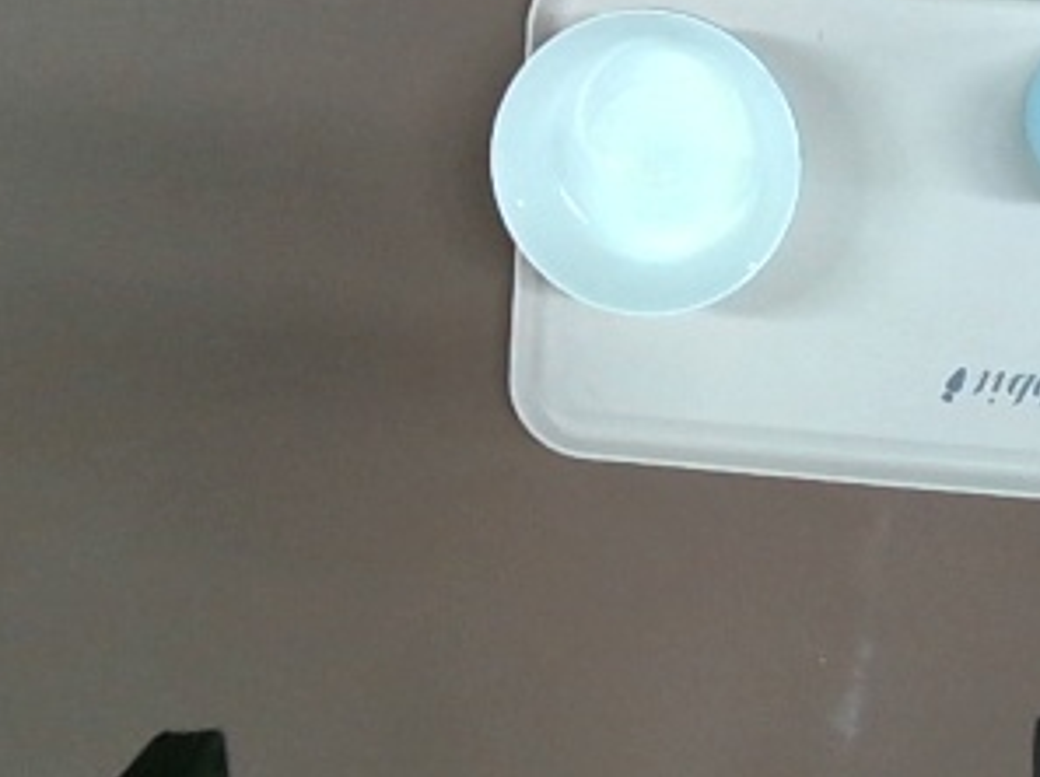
- Planning a pinch grasp on the white bowl @ (649, 138): how wide is it (mm)?
= 120
- please estimate depth for the white bowl @ (649, 138)
I need it in mm.
= 561
